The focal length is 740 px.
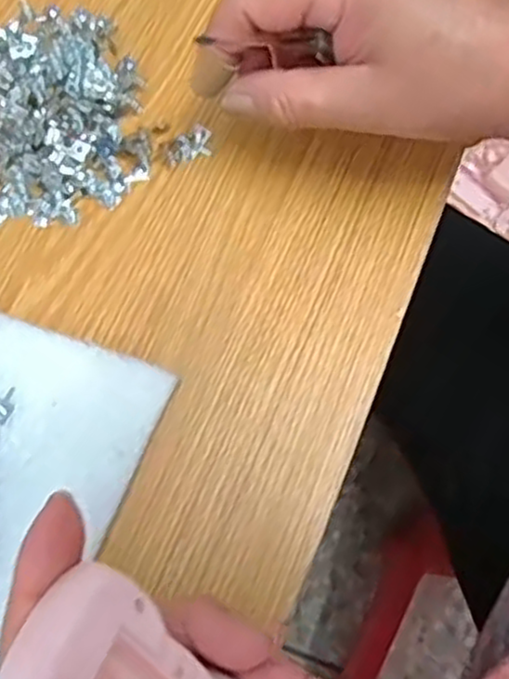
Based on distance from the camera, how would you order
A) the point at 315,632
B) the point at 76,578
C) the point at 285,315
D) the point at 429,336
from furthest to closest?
the point at 315,632 > the point at 429,336 > the point at 285,315 > the point at 76,578

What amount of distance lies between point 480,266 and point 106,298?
353mm

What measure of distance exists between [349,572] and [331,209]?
0.772 metres

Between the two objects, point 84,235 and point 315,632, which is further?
point 315,632

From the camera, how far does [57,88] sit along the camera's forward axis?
337mm

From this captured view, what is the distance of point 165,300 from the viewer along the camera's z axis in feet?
1.022

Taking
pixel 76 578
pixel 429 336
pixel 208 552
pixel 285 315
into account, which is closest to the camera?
pixel 76 578

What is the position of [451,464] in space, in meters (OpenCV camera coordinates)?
(0.145, 0.091, 0.569)

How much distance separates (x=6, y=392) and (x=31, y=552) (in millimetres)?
91

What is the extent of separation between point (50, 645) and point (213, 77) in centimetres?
21.5

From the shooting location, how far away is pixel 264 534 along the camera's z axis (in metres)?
0.284

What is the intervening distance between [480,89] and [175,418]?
16.7cm

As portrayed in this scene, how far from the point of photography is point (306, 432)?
29.6cm

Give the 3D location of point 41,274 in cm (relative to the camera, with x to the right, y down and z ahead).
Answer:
(-9.2, -2.8, 31.6)

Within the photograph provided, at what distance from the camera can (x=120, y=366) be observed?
294 millimetres

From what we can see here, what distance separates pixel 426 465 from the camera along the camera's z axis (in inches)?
22.42

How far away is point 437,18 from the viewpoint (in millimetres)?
257

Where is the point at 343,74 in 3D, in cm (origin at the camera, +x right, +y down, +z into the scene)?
(3.3, -10.0, 27.6)

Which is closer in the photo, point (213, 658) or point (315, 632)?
point (213, 658)

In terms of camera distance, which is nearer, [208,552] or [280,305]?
[208,552]

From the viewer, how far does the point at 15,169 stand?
0.324 meters

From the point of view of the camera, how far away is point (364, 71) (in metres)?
0.271

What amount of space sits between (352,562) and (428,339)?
0.511 metres
